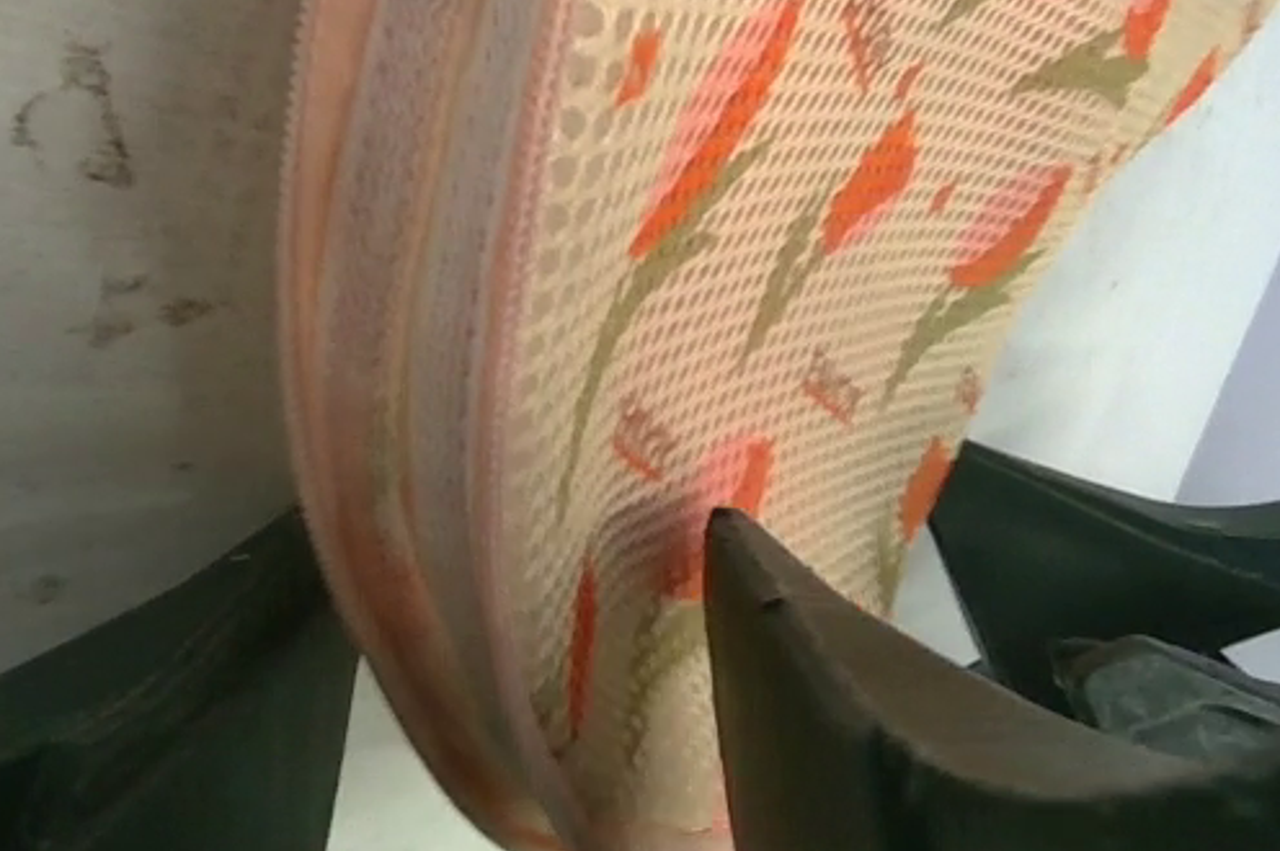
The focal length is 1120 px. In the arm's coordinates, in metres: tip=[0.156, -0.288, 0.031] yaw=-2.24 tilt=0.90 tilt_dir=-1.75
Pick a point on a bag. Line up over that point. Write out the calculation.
Bag: at (762, 24)
Spot straight below the gripper: (523, 525)
Offset right in the picture ≈ 0.009 m
Offset up in the picture ≈ 0.067 m
Picture right, in the arm's axes = (cos(yaw), sin(yaw)) = (cos(-2.24), sin(-2.24)) = (-0.620, -0.784)
Picture up, in the arm's axes = (-sin(yaw), cos(yaw)) = (0.784, -0.620)
Move = offset right × picture right + offset up × picture up = 0.009 × (-0.620, -0.784) + 0.067 × (0.784, -0.620) = (0.047, -0.049) m
New position = tip + move = (0.156, -0.288) + (0.047, -0.049) = (0.203, -0.337) m
Distance to move = √(0.047² + (-0.049)²) = 0.068 m
Already lined up (within 0.02 m)? 0.068 ≥ 0.02, so no
